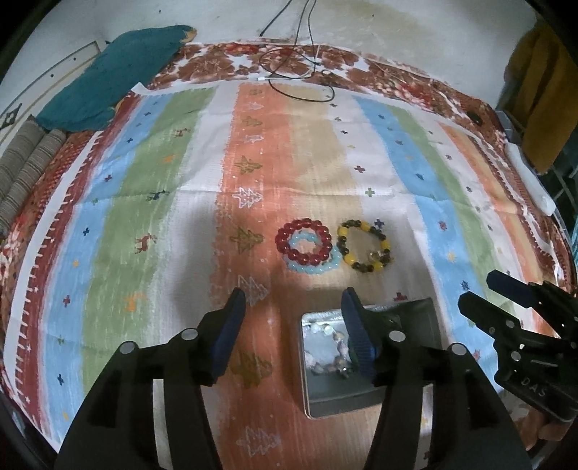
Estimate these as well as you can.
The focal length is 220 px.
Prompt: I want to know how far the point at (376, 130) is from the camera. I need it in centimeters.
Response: 44.3

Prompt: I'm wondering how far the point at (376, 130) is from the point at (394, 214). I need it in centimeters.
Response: 24.7

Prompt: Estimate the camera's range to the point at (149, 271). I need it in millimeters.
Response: 223

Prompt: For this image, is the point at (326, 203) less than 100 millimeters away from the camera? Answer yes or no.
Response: no

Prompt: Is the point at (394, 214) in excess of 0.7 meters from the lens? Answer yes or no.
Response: no

